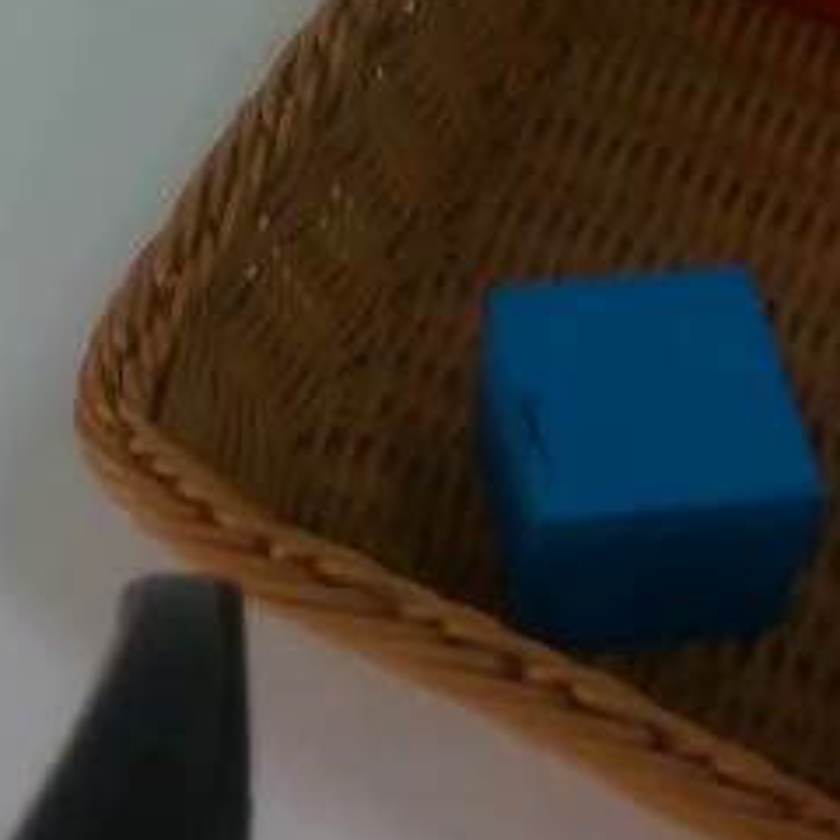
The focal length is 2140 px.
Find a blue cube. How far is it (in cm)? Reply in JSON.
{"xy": [645, 456], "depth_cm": 37.7}
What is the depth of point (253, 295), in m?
0.427
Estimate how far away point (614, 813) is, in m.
0.398
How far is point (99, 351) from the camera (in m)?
0.401
